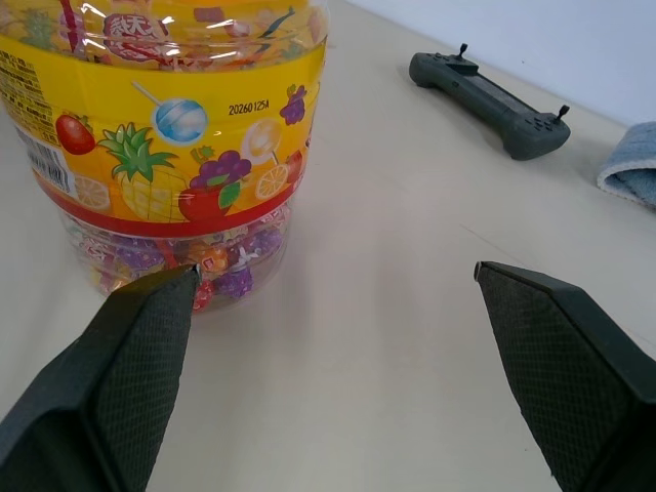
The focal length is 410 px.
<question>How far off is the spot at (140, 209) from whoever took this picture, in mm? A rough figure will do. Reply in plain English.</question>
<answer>Looks like 158 mm.</answer>
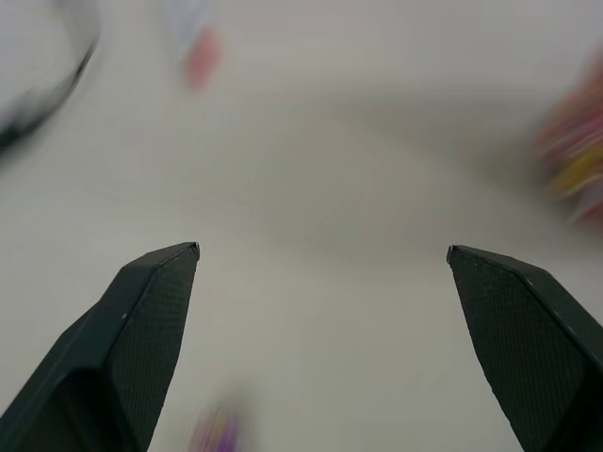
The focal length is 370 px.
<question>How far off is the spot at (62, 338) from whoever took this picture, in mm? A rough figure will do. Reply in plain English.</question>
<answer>Looks like 61 mm.</answer>
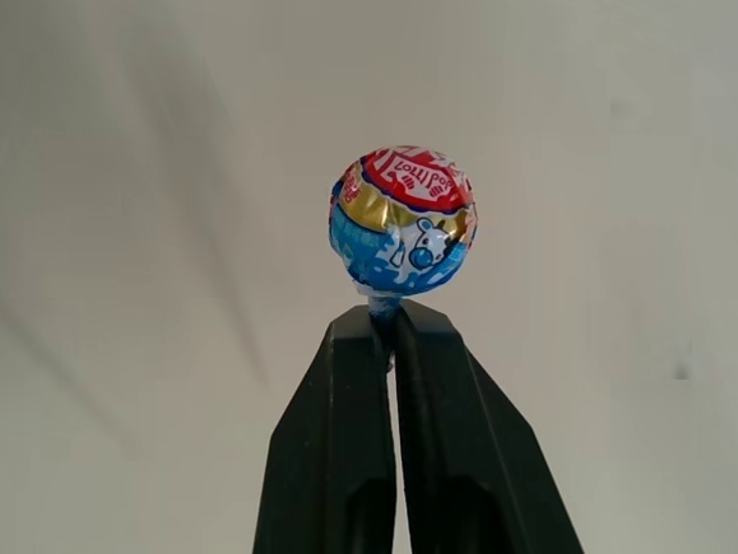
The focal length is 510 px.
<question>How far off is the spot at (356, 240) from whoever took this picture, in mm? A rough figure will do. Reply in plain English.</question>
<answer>Looks like 84 mm.</answer>
